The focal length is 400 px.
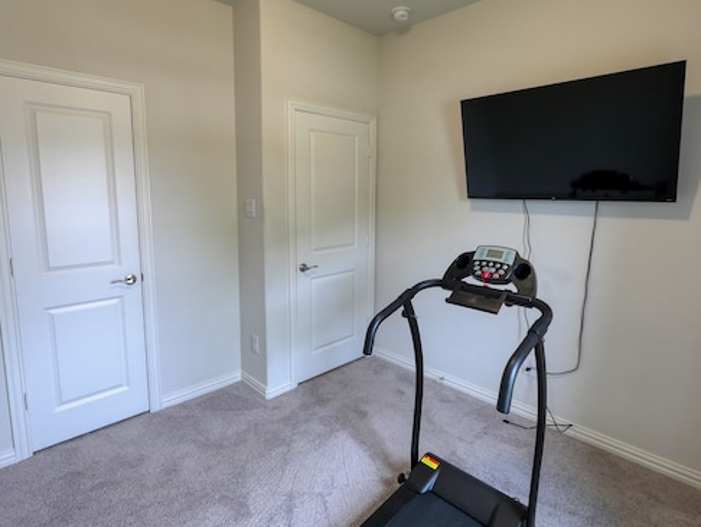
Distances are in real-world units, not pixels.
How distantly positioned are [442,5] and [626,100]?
141 cm

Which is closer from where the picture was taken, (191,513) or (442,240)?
(191,513)

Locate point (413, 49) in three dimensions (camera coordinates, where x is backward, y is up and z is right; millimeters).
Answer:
(-3001, 1633, 483)

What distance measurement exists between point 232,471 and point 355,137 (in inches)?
94.5

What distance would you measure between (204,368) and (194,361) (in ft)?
0.33

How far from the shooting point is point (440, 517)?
5.74ft

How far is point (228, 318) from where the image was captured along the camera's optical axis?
306cm

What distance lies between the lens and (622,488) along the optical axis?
6.72 ft

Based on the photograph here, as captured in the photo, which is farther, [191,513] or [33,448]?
[33,448]

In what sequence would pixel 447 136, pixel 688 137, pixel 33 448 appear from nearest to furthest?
pixel 688 137 → pixel 33 448 → pixel 447 136

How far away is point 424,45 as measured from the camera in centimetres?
292

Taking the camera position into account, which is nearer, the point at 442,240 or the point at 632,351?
the point at 632,351

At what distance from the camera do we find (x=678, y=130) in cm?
178

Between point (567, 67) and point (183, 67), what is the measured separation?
2.36 meters

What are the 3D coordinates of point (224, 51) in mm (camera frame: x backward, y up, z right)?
(-2735, 1463, -864)

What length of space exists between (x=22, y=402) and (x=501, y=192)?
2969 millimetres

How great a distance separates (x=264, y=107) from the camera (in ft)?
8.55

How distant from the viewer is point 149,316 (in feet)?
8.75

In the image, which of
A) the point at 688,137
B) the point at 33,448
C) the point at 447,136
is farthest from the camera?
the point at 447,136

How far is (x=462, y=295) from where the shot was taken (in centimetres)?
171

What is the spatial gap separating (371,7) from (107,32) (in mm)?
1645

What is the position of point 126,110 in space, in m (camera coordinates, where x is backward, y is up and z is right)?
(-2.39, 0.91, -1.33)

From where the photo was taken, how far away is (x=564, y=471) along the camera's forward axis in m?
2.16
